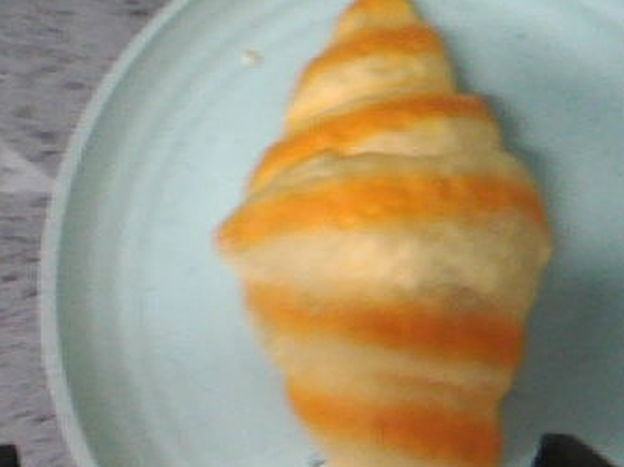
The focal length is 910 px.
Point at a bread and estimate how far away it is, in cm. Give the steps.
Position in the image: (384, 242)
Edge pixels: (269, 351), (546, 227)
Span in the image = √((546 - 269)² + (351 - 227)²) = 303 px
Physical span ≈ 7.8 cm
Distance from the camera = focal length · physical span / span in the image = 910 · 7.8 / 303 = 23.4 cm
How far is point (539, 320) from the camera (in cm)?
25.6
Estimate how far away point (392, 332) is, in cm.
21.5
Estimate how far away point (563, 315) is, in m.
0.256
